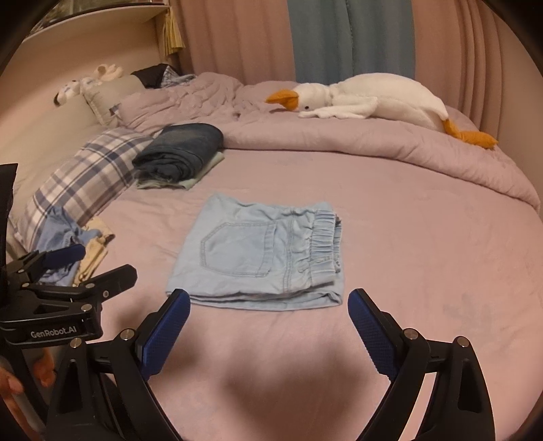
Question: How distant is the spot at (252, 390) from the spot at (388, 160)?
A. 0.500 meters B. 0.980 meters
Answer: A.

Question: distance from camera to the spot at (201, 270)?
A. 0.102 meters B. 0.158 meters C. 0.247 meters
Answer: C.

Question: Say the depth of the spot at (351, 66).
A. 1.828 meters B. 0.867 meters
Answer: B.

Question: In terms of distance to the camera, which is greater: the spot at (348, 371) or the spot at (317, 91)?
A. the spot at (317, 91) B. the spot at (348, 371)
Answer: A.

